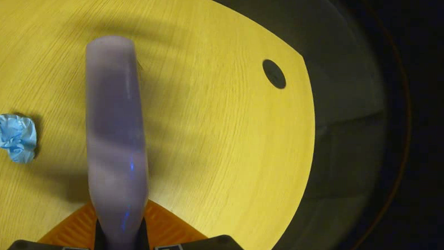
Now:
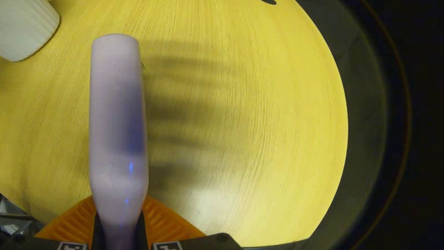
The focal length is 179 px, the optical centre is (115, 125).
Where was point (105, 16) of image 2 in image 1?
[164, 11]
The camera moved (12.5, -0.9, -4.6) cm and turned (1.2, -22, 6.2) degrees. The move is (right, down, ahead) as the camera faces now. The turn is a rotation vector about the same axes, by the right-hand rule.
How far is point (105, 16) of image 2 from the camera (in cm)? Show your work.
Same point in image 1: (164, 11)
Lens distortion: too large to triangulate
Estimated depth ~ 20.1 cm
